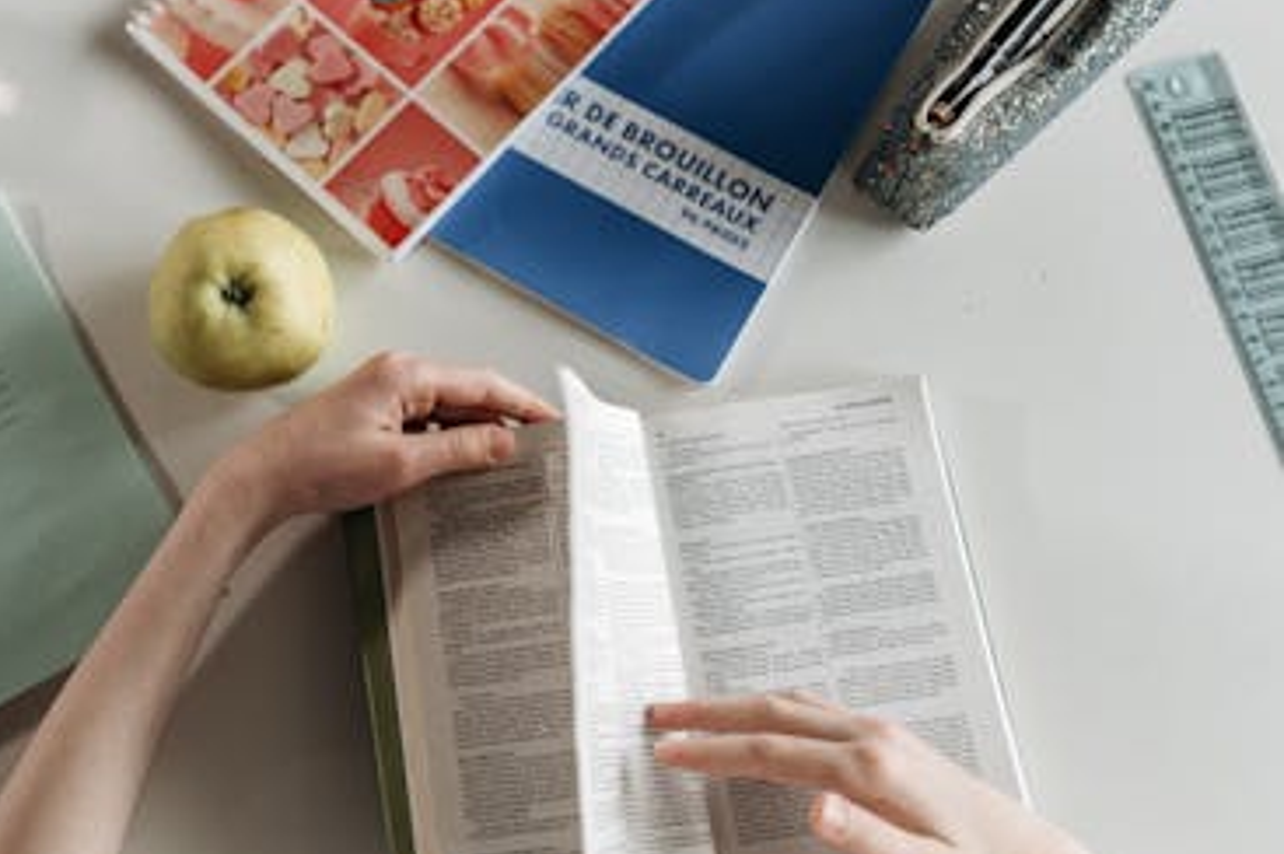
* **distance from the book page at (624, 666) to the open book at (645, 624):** 27 mm
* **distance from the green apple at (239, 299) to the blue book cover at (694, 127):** 236 mm
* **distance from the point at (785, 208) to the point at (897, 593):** 184 mm
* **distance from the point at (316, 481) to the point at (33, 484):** 141 mm
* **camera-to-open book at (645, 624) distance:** 852 mm
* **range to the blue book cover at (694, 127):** 937 mm
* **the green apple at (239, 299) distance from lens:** 864 mm
